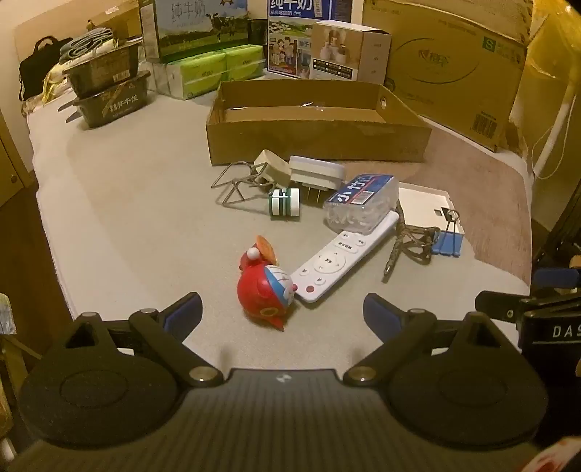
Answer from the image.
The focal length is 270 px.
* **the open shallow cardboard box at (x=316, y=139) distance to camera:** 0.35 metres
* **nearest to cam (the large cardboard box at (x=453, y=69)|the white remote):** The white remote
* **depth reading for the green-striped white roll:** 0.29 metres
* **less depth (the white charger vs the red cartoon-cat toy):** The red cartoon-cat toy
